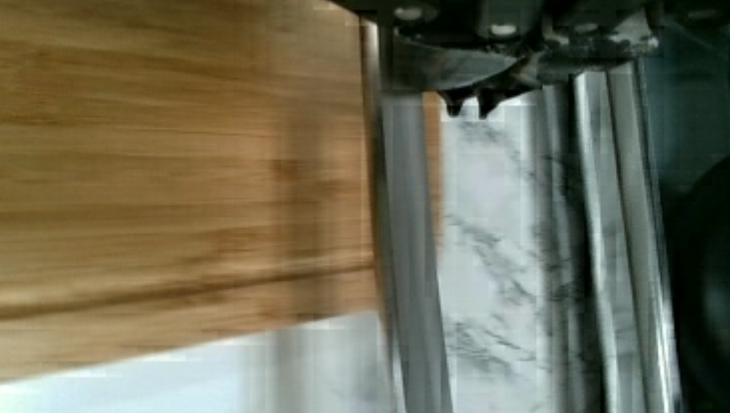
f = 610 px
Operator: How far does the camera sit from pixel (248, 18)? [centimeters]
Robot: Approximately 20 centimeters.
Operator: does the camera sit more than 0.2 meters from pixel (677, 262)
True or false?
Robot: True.
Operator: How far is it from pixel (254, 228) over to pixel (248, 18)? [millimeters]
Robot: Approximately 68 millimeters.
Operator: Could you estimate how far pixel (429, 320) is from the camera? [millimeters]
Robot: Approximately 159 millimeters.
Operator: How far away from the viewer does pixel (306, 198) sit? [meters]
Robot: Approximately 0.21 meters.
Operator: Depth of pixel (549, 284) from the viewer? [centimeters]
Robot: Approximately 32 centimeters.
